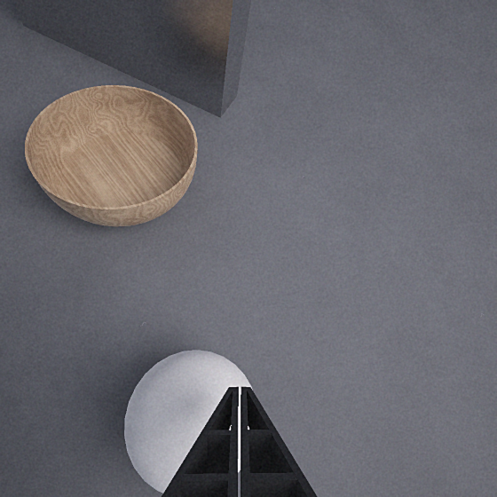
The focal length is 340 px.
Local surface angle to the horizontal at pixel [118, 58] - 90 degrees
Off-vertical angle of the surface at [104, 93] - 1 degree
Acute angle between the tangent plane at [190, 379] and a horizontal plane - 27 degrees
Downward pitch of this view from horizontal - 62 degrees
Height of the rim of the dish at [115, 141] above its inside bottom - 0.04 metres
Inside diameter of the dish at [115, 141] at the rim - 0.11 metres
